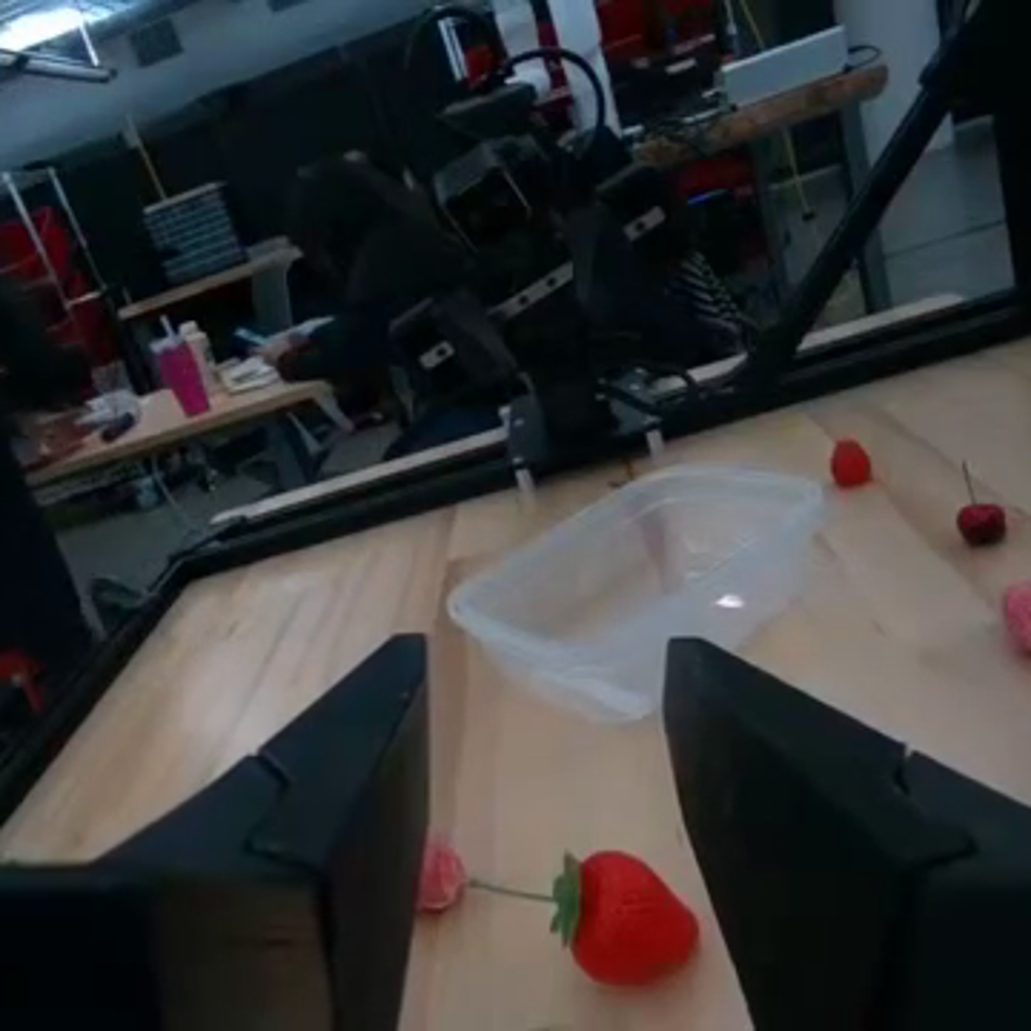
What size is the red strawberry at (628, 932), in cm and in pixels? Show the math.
Physical size ≈ 4.5 cm
Edges: (565, 869), (669, 972)
Size in the image = sqrt((669 - 565)^2 + (972 - 869)^2) = 146 px
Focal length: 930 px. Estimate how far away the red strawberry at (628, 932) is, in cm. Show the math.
Depth = focal length * physical size / size in the image = 930 * 4.5 / 146 = 28.7 cm
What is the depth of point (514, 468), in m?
0.762
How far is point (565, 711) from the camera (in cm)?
44.4
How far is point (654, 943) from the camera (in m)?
0.289
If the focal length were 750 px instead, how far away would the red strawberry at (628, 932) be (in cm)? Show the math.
Depth = focal length * physical size / size in the image = 750 * 4.5 / 146 = 23.1 cm
